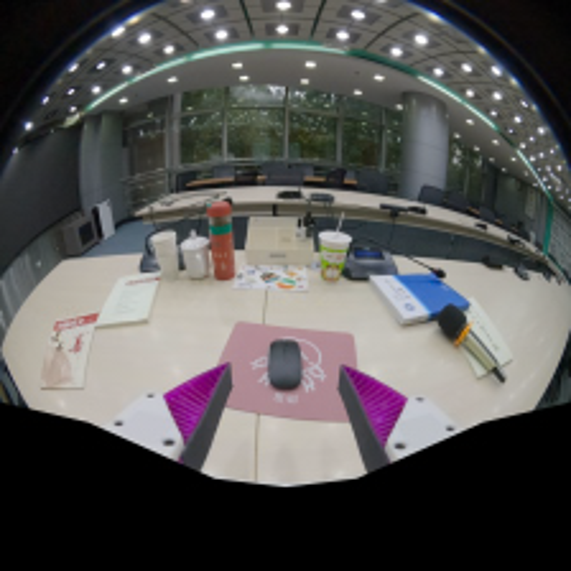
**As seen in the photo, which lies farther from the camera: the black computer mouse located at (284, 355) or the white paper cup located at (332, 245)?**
It would be the white paper cup.

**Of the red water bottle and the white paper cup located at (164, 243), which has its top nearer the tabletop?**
It's the white paper cup.

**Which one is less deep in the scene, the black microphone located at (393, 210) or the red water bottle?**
The red water bottle, by the look of it.

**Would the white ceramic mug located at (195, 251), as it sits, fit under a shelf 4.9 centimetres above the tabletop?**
No

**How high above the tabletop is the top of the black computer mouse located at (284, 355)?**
It reaches 2.8 centimetres.

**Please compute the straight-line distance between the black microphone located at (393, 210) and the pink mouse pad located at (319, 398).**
Estimated: 175.9 centimetres.

